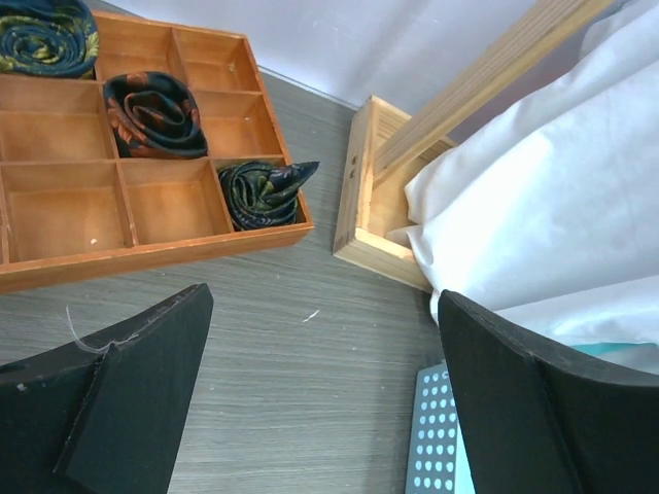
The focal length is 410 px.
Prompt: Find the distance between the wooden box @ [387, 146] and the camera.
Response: Around 0.485m.

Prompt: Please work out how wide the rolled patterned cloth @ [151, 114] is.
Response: Around 0.080m.

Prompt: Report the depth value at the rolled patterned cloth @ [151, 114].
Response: Around 0.379m.

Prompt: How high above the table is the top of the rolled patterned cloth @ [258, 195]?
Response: Around 0.079m.

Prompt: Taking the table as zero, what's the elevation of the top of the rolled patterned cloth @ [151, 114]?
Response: Around 0.072m.

